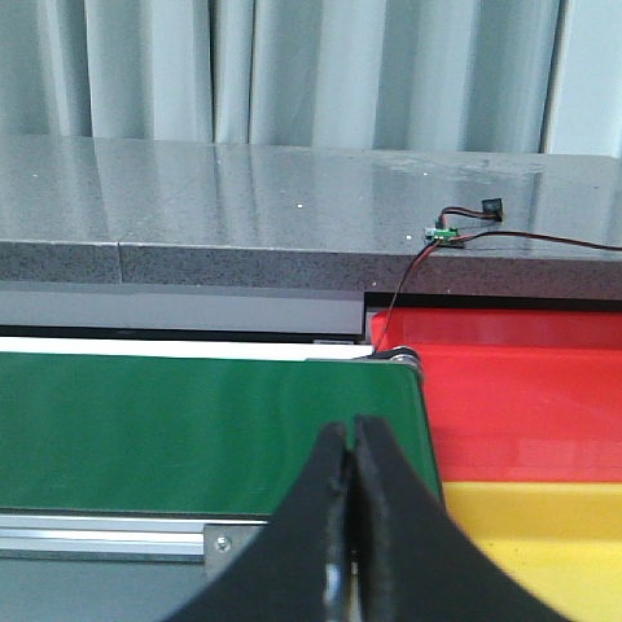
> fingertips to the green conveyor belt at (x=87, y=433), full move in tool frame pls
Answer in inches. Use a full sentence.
The TCP reaches the green conveyor belt at (x=87, y=433) after a tool-frame translation of 5.6 in to the left, 4.7 in down and 7.7 in forward.
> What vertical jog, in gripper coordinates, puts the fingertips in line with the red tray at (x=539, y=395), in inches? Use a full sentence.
The up/down move of the end effector in its own frame that lines it up with the red tray at (x=539, y=395) is 7.5 in down.
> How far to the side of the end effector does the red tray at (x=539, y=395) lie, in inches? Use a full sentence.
Measured left/right from the fingertips, the red tray at (x=539, y=395) sits 6.0 in to the right.
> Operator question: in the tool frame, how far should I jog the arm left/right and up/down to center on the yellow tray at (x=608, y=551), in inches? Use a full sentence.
In the end effector's frame, pointing the fingers straight at the yellow tray at (x=608, y=551) calls for a shift of 5.6 in to the right and 7.6 in down.
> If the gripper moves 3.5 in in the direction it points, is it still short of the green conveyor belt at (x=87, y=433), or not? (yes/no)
Yes
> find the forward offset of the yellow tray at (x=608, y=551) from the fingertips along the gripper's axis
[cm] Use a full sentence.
The fingertips would draw level with the yellow tray at (x=608, y=551) after a forward move of 19.4 cm.
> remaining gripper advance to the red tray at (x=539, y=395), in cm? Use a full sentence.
Along the tool axis, the red tray at (x=539, y=395) sits beyond the tool tip by 36.6 cm.
